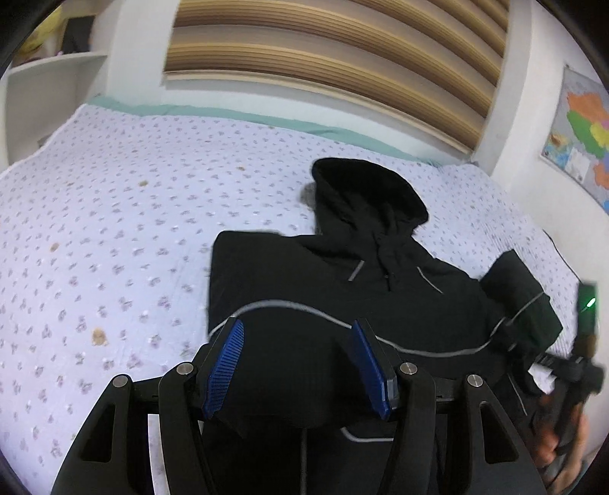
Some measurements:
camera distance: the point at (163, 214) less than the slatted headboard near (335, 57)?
yes
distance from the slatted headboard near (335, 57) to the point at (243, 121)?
about 15.8 in
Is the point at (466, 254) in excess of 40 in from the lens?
no
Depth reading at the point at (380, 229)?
about 15.7 in
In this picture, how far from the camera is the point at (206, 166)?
about 17.6 in
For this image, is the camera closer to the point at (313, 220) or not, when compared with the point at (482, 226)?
yes
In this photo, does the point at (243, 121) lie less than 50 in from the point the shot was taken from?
yes
